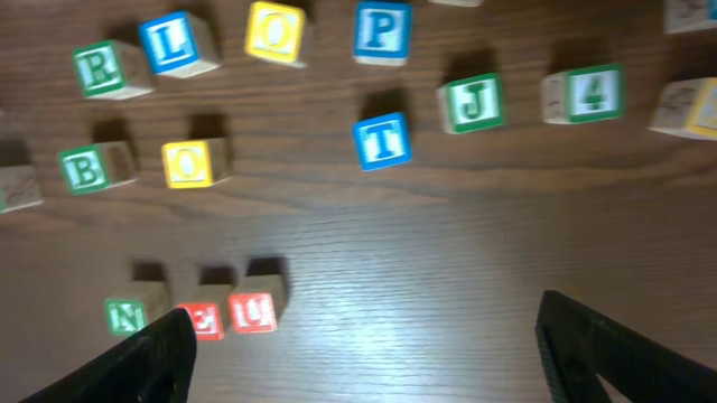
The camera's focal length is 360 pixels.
Horizontal move in the image needed to bring the small wooden cube located at 98,163 to the yellow block located at 702,115: right.
If the yellow block located at 702,115 were picked up and set down at the yellow cube located at 195,160, it would have traveled across the image to the left.
